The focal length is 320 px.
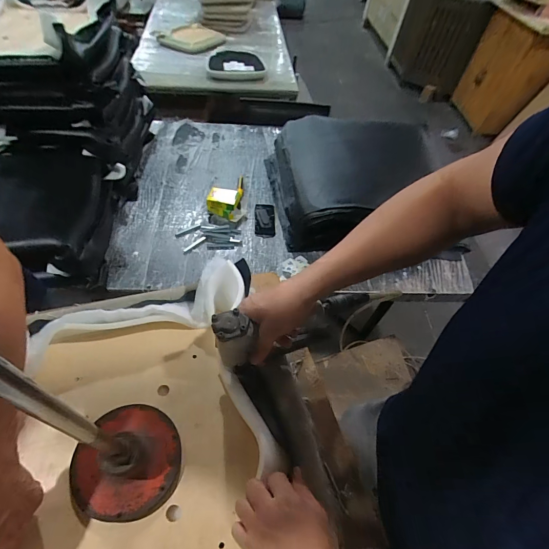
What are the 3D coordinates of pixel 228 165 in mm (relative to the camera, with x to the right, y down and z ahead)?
(-213, -486, 1456)

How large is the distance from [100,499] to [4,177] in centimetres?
104.0

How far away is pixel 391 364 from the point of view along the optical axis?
4.832 feet

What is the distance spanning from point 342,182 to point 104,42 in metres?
0.979

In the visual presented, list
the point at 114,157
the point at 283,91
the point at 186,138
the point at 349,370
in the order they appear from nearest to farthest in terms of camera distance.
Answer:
1. the point at 114,157
2. the point at 349,370
3. the point at 186,138
4. the point at 283,91

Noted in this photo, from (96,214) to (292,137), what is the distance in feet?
2.642

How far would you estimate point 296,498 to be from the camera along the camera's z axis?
0.361 meters

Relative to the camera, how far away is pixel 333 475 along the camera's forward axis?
48.0cm

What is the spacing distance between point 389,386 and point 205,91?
7.043 feet

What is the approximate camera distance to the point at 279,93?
2.329m

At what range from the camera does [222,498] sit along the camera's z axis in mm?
417

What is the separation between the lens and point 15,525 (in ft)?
1.041

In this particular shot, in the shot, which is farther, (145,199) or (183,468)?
(145,199)

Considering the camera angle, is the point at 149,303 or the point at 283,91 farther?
the point at 283,91

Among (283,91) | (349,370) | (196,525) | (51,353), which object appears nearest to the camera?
(196,525)

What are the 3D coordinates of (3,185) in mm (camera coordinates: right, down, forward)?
(-845, -274, 965)

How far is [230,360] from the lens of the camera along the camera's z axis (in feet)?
1.533

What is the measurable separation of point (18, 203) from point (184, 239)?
0.523m

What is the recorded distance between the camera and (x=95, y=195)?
1136 mm

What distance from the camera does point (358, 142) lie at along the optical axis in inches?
50.70

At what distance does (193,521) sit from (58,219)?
1.043 m

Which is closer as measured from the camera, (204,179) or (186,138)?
(204,179)

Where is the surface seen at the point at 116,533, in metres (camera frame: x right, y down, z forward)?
(-0.204, 0.334, 0.375)
